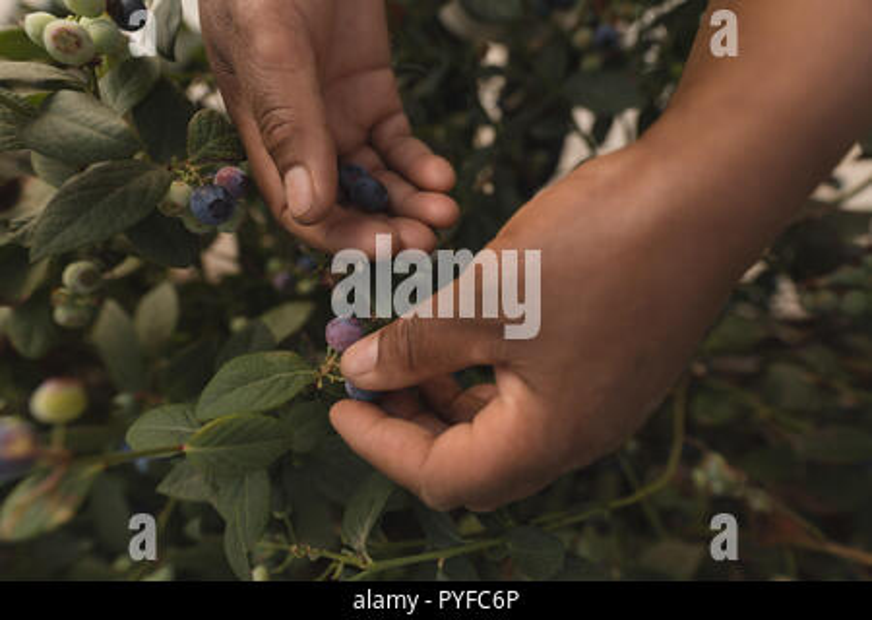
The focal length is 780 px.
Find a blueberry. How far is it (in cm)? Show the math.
Location: (59, 402)
Opposite edges: (31, 409), (86, 394)
Span in the image = sqrt((86 - 31)^2 + (409 - 394)^2) = 57 px
Physical span ≈ 1.4 cm
Depth = focal length * physical span / span in the image = 780 * 1.4 / 57 = 19.2 cm
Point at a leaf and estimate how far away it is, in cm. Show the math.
Location: (99, 206)
Opposite edges: (31, 247), (165, 171)
Span in the image = sqrt((165 - 31)^2 + (247 - 171)^2) = 154 px
Physical span ≈ 4.5 cm
Depth = focal length * physical span / span in the image = 780 * 4.5 / 154 = 22.8 cm
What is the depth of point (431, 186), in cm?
28.1
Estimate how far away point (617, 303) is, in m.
0.223
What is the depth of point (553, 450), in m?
0.237
